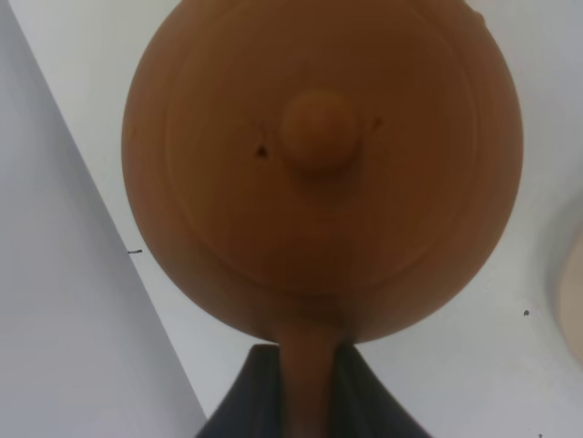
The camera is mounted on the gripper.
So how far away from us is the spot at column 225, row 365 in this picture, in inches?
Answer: Roughly 11.4 in.
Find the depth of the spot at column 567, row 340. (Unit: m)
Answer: Roughly 0.201 m.
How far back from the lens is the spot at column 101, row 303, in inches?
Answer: Roughly 11.7 in.
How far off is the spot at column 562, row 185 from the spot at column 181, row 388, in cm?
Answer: Roughly 22.3 cm.
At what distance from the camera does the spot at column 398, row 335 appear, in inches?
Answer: Roughly 9.3 in.
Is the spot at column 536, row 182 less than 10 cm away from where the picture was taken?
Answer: No.
